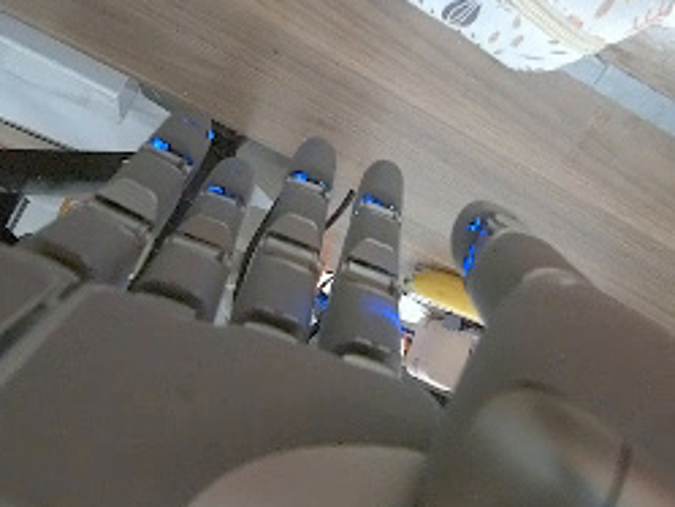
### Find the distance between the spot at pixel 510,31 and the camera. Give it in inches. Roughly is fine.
approx. 8 inches

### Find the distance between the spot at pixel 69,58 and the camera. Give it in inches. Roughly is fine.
approx. 19 inches

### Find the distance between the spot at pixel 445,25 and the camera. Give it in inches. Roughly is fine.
approx. 10 inches

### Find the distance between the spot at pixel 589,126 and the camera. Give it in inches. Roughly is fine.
approx. 11 inches

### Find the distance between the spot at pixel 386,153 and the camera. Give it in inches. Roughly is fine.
approx. 16 inches

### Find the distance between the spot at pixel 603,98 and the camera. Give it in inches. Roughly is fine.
approx. 10 inches

